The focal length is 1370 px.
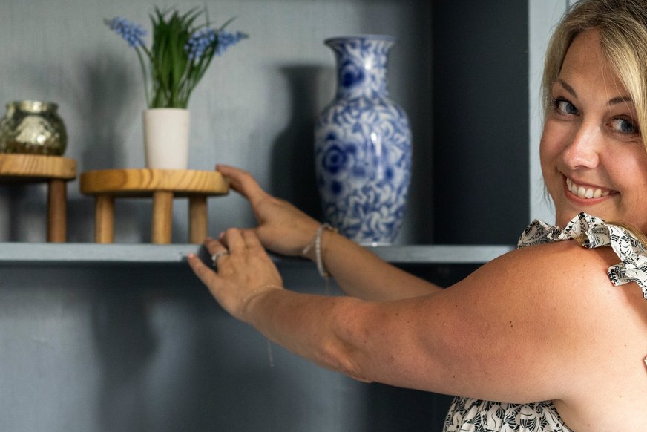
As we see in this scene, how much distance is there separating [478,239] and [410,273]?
111mm

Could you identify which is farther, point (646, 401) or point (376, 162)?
point (376, 162)

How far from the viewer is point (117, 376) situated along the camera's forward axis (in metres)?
2.05

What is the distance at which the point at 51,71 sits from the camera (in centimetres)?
205

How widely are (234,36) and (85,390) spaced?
1.89 feet

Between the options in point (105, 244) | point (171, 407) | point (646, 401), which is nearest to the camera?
point (646, 401)

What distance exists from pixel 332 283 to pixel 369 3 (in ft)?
1.48

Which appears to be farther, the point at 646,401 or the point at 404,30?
the point at 404,30

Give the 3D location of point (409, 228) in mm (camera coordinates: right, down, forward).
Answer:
(138, 20, 2188)

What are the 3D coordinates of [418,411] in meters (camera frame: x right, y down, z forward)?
(0.15, 0.31, 2.15)

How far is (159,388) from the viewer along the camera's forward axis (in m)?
2.07

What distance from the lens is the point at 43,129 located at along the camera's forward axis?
1.88 metres

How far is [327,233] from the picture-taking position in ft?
6.12

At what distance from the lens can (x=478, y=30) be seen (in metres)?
2.02

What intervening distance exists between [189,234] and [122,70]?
0.97 ft

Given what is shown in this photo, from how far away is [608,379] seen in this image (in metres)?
1.31

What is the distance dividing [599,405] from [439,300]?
0.62 feet

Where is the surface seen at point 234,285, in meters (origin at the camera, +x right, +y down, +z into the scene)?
(-0.11, 0.09, 1.75)

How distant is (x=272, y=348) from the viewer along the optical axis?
2106mm

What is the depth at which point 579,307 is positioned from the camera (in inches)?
51.2

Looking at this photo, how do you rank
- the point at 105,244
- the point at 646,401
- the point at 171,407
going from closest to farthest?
the point at 646,401 < the point at 105,244 < the point at 171,407

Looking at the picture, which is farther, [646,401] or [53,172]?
[53,172]

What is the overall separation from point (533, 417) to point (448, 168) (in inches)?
31.6
